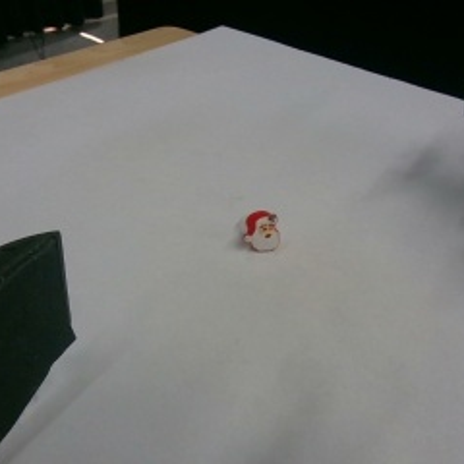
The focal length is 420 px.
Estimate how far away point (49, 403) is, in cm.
18.0
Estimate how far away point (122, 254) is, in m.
0.251
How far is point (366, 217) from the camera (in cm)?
30.2
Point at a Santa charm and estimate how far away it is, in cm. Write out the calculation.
Pixel: (260, 232)
Opposite edges: (261, 211), (261, 250)
Apparent span = 250 - 211 = 39 px
Real span ≈ 2.5 cm
Depth = focal length * real span / apparent span = 420 * 2.5 / 39 = 26.9 cm
